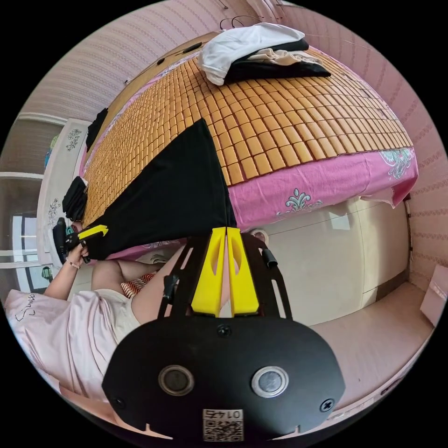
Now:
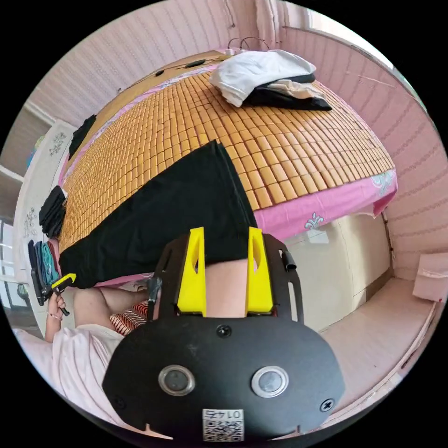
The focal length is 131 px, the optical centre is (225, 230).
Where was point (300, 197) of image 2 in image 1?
[276, 171]
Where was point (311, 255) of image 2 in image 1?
[323, 239]
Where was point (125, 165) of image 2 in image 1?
[130, 154]
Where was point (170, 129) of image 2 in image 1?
[164, 116]
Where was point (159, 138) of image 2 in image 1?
[155, 126]
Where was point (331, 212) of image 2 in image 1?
[320, 190]
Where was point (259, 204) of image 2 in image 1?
[231, 180]
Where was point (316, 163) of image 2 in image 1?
[302, 132]
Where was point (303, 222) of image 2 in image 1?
[283, 199]
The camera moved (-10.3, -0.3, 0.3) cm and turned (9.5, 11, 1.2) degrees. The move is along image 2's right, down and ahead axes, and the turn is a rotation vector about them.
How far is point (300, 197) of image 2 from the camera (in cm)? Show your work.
Same point in image 1: (276, 171)
Lens distortion: too large to triangulate
Estimated depth ≈ 23.1 cm
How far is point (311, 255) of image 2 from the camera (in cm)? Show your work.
Same point in image 1: (323, 239)
Lens distortion: too large to triangulate
Estimated depth ≈ 72.4 cm
